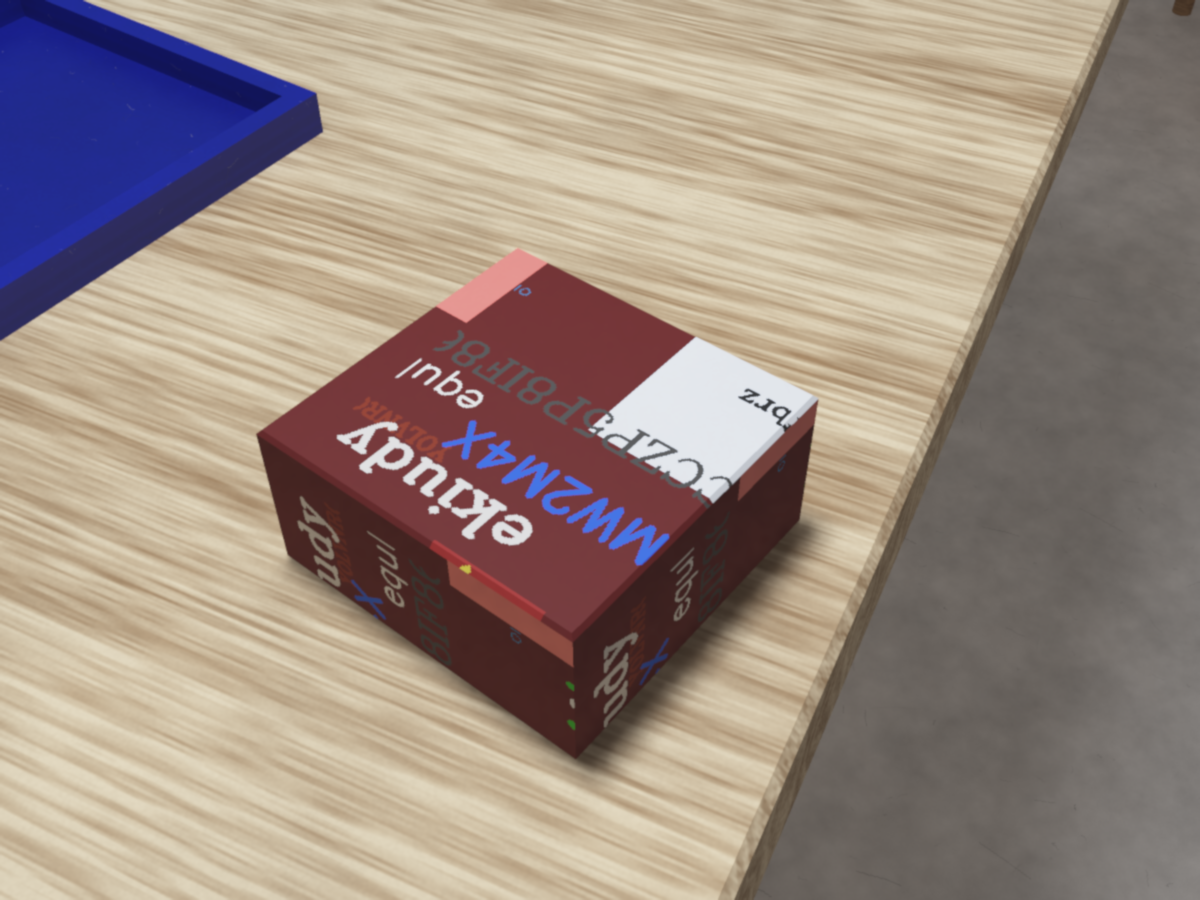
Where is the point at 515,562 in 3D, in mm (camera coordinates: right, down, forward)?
(-13, 17, 200)

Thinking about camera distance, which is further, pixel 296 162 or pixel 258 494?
pixel 296 162

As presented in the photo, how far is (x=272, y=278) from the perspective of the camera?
0.302 meters

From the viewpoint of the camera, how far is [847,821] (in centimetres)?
104.9

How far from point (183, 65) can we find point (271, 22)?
4.4cm

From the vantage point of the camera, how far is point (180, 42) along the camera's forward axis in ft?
1.169

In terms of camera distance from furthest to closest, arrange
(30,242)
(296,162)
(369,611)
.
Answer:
(296,162) → (30,242) → (369,611)

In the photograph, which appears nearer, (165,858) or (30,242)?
(165,858)

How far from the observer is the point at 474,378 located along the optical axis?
22.9 cm

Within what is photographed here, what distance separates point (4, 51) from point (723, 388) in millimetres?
256

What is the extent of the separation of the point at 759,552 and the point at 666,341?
42mm

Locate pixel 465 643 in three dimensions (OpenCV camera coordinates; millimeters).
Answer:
(-22, 31, 215)

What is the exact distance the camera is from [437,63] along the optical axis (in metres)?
0.371

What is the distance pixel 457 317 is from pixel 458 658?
6.2cm

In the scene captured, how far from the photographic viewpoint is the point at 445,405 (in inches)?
8.85

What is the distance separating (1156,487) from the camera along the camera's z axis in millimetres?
1304

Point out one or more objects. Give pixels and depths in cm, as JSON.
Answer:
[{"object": "box", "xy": [541, 489], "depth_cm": 21.1}]

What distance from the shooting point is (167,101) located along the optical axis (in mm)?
351
